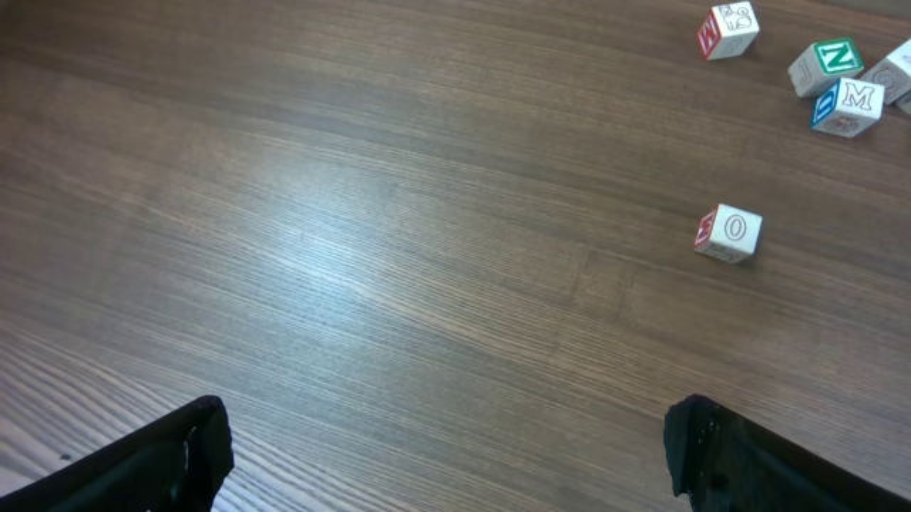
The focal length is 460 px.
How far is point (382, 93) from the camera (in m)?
0.416
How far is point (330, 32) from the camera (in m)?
0.439
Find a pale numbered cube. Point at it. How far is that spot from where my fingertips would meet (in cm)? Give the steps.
Where the fingertips would meet: pixel (451, 420), depth ≈ 9.5 cm
Pale numbered cube: pixel (849, 104), depth ≈ 35.3 cm
Forward = object depth - fingertip depth = 35.3 - 9.5 = 25.8 cm
Right of the fingertips ≈ 30.4 cm
Down from the fingertips ≈ -15.2 cm
Total distance = √(forward² + right² + down²) = √(25.8² + 30.4² + (-15.2)²) = 42.7 cm
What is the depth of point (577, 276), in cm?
35.9
